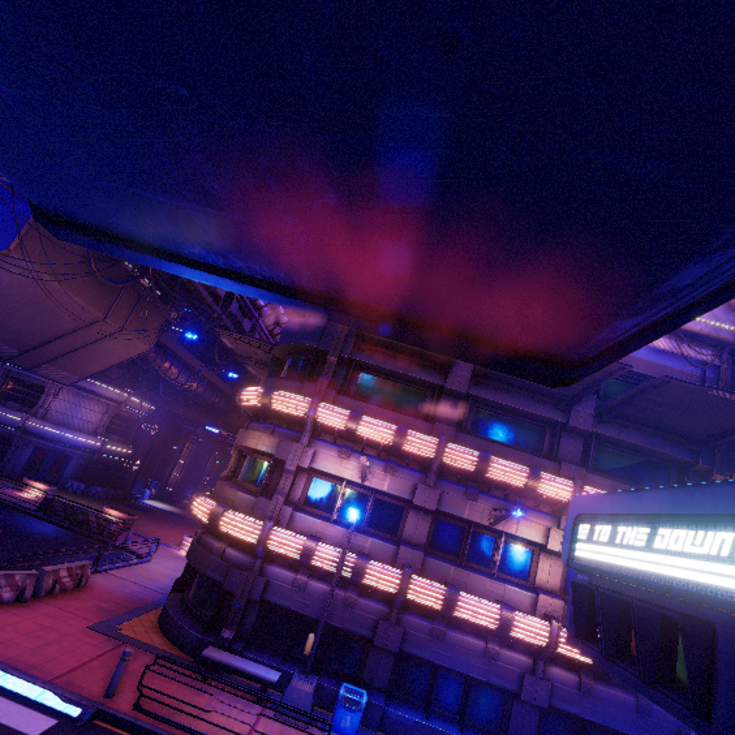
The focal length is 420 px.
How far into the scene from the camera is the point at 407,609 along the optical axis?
14211 mm

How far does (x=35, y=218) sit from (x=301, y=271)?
1685 millimetres

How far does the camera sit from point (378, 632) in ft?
45.8

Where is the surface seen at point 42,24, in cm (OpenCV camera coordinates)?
(-92, -98, 122)

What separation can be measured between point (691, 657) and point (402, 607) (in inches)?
528

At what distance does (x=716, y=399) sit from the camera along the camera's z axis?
12.6m

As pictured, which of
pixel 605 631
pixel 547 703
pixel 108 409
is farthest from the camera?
pixel 108 409

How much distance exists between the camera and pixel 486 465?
14877 mm

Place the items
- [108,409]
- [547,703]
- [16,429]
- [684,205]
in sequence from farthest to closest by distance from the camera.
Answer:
[108,409], [16,429], [547,703], [684,205]

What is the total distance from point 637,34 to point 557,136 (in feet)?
0.81

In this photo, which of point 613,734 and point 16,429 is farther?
point 16,429

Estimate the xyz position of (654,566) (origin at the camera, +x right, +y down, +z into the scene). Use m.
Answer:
(2.52, 1.74, 3.56)

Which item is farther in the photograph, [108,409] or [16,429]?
[108,409]

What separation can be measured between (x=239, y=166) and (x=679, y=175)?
52.7 inches

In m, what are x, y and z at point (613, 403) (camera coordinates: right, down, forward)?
(9.20, 1.35, 15.30)

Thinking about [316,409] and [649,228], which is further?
[316,409]

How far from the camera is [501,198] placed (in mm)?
1242

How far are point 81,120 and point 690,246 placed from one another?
82.0 inches

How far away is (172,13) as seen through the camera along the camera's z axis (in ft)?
3.47

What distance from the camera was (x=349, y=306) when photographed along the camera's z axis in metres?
2.24

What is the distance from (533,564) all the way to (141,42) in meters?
17.5

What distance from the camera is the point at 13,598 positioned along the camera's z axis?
45.1 feet

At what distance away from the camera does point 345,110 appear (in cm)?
114
